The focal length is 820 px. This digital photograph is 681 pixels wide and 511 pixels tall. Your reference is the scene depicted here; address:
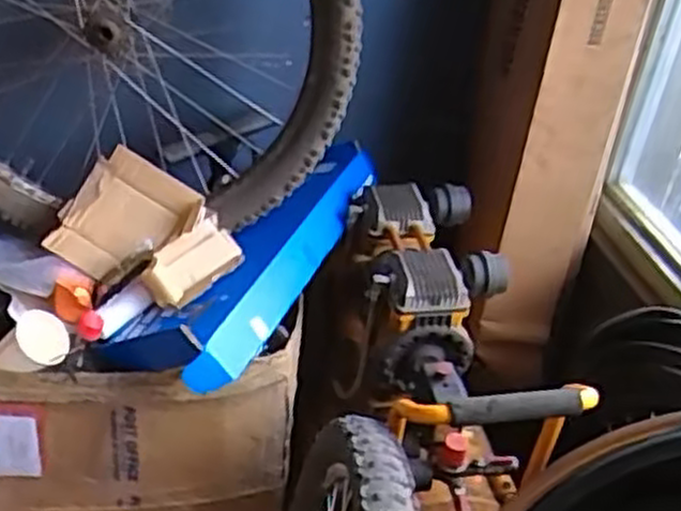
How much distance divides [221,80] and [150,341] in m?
0.357

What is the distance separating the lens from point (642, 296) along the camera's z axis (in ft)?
3.911

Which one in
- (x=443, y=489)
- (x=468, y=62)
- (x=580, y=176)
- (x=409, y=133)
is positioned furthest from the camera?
(x=409, y=133)

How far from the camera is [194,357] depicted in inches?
37.59

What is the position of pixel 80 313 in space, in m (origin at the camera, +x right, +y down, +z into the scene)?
(-0.327, 0.073, 1.020)

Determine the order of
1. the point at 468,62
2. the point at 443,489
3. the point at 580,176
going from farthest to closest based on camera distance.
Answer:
the point at 468,62, the point at 580,176, the point at 443,489

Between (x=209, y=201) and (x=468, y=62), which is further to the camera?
(x=468, y=62)

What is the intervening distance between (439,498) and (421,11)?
2.598 feet

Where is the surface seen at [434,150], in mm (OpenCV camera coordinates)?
(164, -185, 1461)

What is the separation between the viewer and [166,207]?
3.717 ft

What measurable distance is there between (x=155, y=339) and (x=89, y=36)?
0.397 meters

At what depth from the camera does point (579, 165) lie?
46.62 inches

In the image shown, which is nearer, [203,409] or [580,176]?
[203,409]

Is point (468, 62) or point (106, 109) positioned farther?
point (468, 62)

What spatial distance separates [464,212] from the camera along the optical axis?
1.236 metres

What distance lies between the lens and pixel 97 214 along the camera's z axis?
1.119 m

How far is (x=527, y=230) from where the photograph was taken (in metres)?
1.252

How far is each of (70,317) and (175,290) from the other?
136 millimetres

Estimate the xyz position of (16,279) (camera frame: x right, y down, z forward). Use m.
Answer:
(-0.425, 0.031, 1.058)

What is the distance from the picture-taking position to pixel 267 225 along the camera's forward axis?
1.162 metres

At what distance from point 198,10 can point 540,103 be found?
477mm

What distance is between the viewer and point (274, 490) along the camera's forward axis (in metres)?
1.166

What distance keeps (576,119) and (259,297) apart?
19.76 inches
